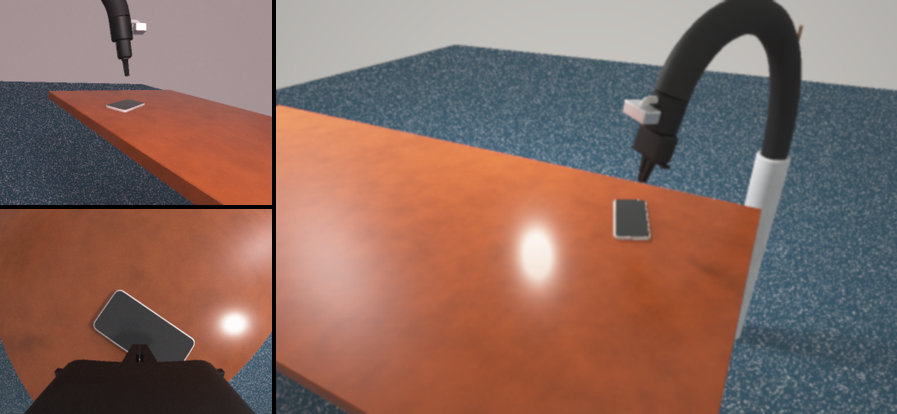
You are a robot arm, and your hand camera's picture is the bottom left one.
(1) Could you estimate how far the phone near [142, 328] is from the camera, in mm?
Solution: 234 mm
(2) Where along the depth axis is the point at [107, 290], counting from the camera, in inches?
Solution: 9.7 in
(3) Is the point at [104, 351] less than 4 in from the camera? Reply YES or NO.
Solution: NO
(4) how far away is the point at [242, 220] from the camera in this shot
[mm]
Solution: 277 mm
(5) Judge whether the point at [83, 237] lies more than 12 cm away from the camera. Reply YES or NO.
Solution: YES
